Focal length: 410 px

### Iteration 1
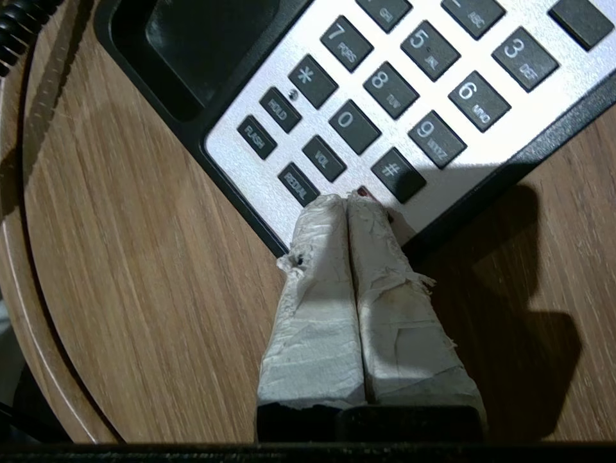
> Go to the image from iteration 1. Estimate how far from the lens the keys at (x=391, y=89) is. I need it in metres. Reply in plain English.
The z-distance from the camera to the keys at (x=391, y=89) is 0.122 m.
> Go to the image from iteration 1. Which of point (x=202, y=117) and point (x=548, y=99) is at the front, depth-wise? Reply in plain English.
Of point (x=202, y=117) and point (x=548, y=99), the one in front from the camera's view is point (x=548, y=99).

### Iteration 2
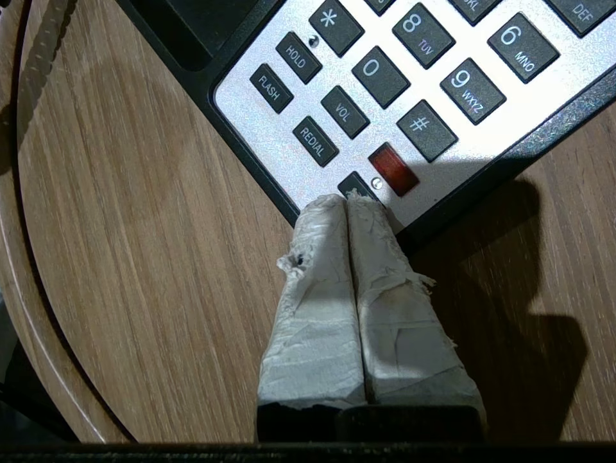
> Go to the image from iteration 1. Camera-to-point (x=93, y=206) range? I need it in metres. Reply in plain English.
Point (x=93, y=206) lies at roughly 0.203 m from the camera.

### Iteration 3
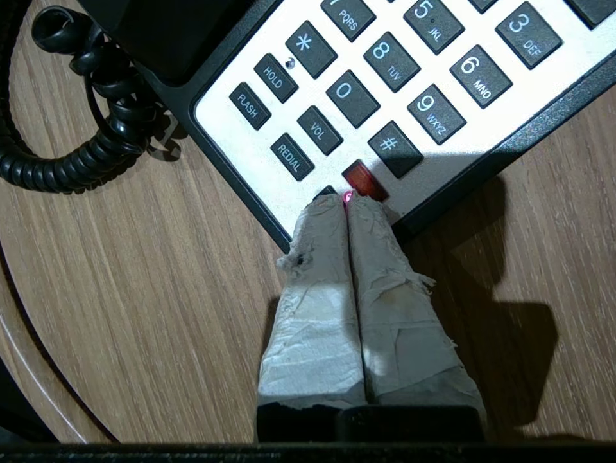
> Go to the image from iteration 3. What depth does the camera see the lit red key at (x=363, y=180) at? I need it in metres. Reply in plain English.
The camera is separated from the lit red key at (x=363, y=180) by 0.129 m.

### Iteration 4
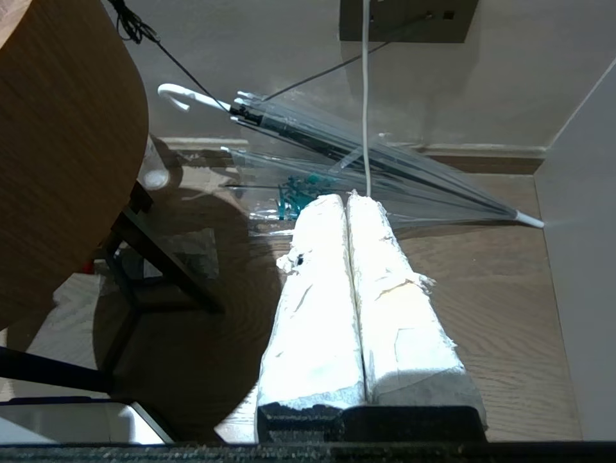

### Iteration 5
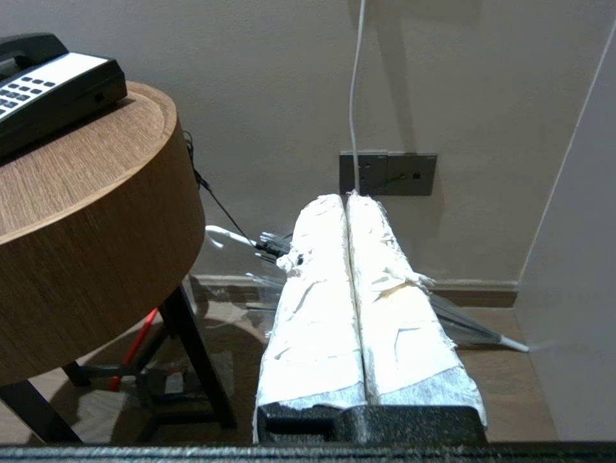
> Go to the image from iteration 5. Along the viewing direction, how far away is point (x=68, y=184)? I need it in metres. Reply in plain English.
The distance between the lens and point (x=68, y=184) is 0.381 m.
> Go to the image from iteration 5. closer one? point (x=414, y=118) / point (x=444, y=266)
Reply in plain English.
Comparing point (x=414, y=118) and point (x=444, y=266), the smaller distance from the camera belongs to point (x=414, y=118).
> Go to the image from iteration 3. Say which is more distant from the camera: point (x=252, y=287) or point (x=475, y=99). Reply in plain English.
Seen from the camera, of point (x=252, y=287) and point (x=475, y=99) the further one is point (x=252, y=287).
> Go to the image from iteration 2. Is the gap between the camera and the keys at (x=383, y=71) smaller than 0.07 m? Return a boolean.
false
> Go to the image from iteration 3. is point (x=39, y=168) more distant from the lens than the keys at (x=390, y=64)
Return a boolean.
true
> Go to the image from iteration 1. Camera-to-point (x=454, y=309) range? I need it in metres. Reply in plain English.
The distance between the camera and point (x=454, y=309) comes out to 0.162 m.
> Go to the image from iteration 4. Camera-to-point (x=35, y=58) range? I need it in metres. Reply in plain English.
Point (x=35, y=58) sits 0.235 m from the camera.
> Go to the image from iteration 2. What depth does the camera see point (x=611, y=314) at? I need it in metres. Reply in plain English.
Relative to the camera, point (x=611, y=314) sits at a depth of 0.138 m.
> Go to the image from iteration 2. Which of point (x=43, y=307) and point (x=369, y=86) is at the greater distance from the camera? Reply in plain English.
Of point (x=43, y=307) and point (x=369, y=86), the one farther from the camera is point (x=43, y=307).
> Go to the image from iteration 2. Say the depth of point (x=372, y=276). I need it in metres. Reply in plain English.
In camera coordinates, point (x=372, y=276) has a depth of 0.090 m.
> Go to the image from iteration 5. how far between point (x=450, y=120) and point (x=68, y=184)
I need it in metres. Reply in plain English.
The distance from point (x=450, y=120) to point (x=68, y=184) is 0.590 m.
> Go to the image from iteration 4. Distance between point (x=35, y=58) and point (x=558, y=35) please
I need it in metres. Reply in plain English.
The Euclidean distance from point (x=35, y=58) to point (x=558, y=35) measures 0.642 m.
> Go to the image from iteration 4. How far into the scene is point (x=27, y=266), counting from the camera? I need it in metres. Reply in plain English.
Seen from the camera, point (x=27, y=266) lies at a depth of 0.285 m.
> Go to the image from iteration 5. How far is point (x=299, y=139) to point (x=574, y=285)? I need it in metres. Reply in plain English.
The distance separating point (x=299, y=139) and point (x=574, y=285) is roughly 0.543 m.
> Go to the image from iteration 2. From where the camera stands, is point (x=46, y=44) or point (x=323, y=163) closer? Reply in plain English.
Looking at point (x=46, y=44) and point (x=323, y=163), what sits nearer the lens is point (x=323, y=163).
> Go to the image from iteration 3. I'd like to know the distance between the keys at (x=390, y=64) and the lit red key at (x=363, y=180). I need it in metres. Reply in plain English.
The estimated distance from the lit red key at (x=363, y=180) to the keys at (x=390, y=64) is 0.034 m.
